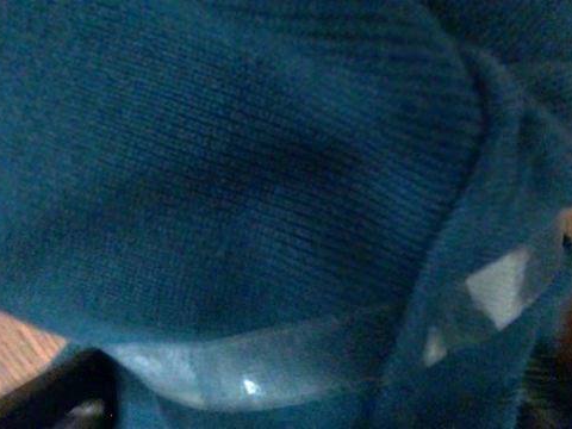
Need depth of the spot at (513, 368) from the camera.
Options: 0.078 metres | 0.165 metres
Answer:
0.078 metres
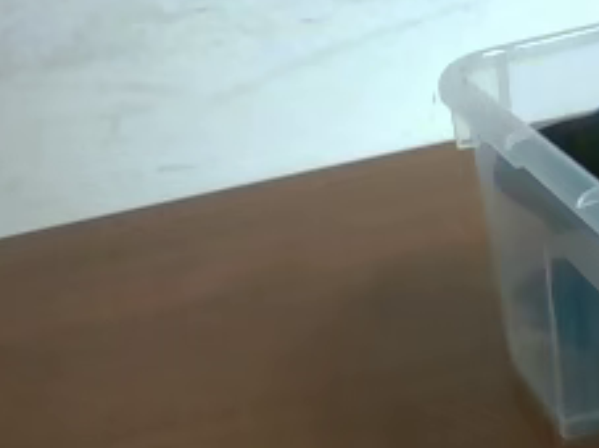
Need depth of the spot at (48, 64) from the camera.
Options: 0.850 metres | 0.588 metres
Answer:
0.588 metres
